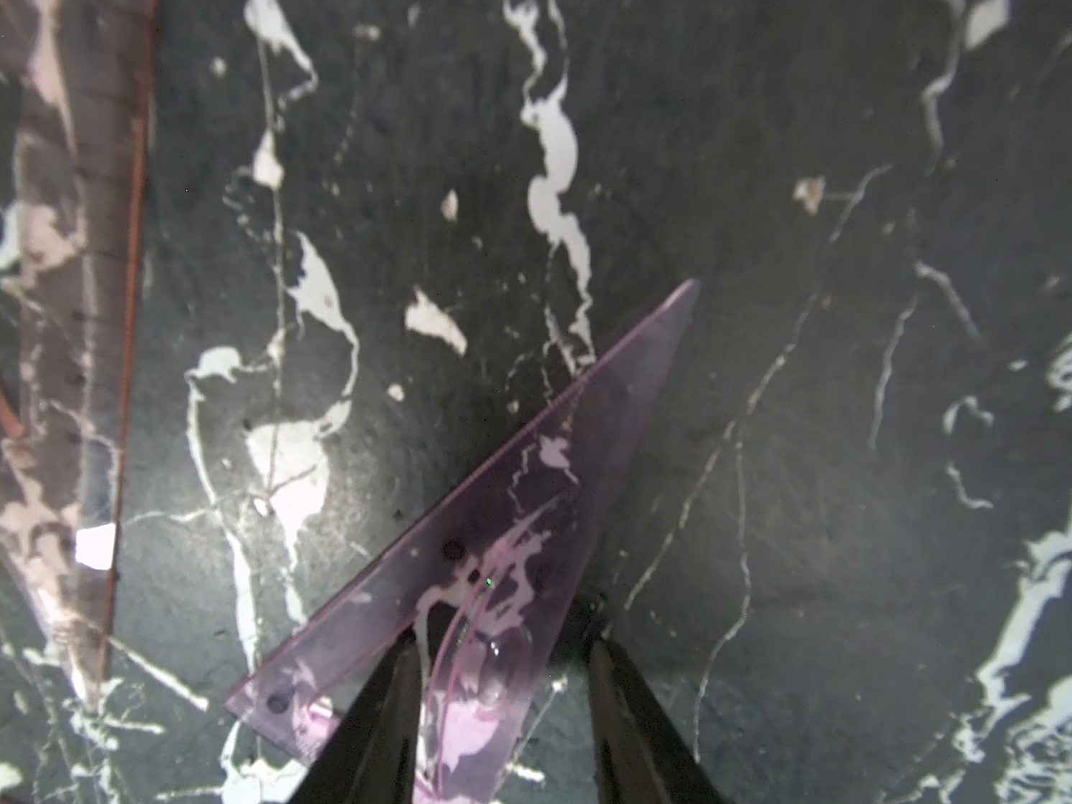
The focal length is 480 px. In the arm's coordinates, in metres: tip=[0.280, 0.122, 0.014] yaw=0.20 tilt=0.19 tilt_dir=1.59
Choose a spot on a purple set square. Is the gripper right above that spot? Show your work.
Purple set square: at (511, 495)
Spot straight below the gripper: (511, 659)
Offset right in the picture ~ 0.000 m
Offset up in the picture ~ 0.035 m
Picture right, in the arm's axes = (cos(yaw), sin(yaw)) = (cos(0.20), sin(0.20)) = (0.980, 0.199)
Picture up, in the arm's axes = (-sin(yaw), cos(yaw)) = (-0.199, 0.980)
Move = offset right * picture right + offset up * picture up = 0.000 * (0.980, 0.199) + 0.035 * (-0.199, 0.980) = (-0.007, 0.034) m
New position = tip + move = (0.280, 0.122) + (-0.007, 0.034) = (0.273, 0.156) m
Distance to move = sqrt((-0.007)**2 + 0.034**2) = 0.035 m
Lined up (within 0.02 m)? 0.035 >= 0.02, so no
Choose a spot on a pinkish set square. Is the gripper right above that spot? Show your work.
Pinkish set square: at (65, 255)
Spot straight below the gripper: (511, 659)
Offset right in the picture ~ -0.068 m
Offset up in the picture ~ 0.073 m
Picture right, in the arm's axes = (cos(yaw), sin(yaw)) = (cos(0.20), sin(0.20)) = (0.980, 0.199)
Picture up, in the arm's axes = (-sin(yaw), cos(yaw)) = (-0.199, 0.980)
Move = offset right * picture right + offset up * picture up = -0.068 * (0.980, 0.199) + 0.073 * (-0.199, 0.980) = (-0.081, 0.058) m
New position = tip + move = (0.280, 0.122) + (-0.081, 0.058) = (0.199, 0.180) m
Distance to move = sqrt((-0.081)**2 + 0.058**2) = 0.100 m
Lined up (within 0.02 m)? 0.100 >= 0.02, so no
